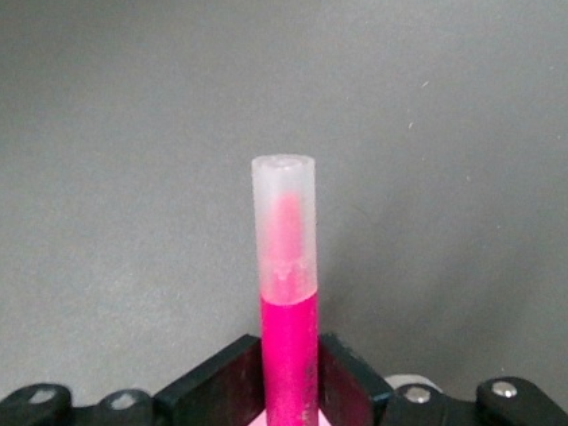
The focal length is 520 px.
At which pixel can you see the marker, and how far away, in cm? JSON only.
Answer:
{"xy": [292, 321], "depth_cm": 13.3}

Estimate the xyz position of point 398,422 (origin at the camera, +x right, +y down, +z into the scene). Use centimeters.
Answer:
(2.3, 4.2, 10.6)

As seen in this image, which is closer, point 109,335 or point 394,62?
point 109,335

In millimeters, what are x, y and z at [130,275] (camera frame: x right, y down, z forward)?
(-77, 31, 272)

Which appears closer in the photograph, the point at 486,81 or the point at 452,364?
the point at 452,364

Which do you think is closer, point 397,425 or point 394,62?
point 397,425

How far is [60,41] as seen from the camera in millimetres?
291

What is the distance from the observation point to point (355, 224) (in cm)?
28.0

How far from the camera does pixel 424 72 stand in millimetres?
296

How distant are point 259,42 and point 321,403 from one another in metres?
0.210

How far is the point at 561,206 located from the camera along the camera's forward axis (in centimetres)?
28.6

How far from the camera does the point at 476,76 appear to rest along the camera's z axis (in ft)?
0.974

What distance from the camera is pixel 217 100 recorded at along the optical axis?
0.945 ft

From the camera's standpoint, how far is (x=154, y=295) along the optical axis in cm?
27.0

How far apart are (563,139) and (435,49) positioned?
9.2cm

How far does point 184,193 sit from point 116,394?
0.168 metres

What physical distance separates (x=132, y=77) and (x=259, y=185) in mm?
191

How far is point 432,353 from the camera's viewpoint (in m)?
0.270
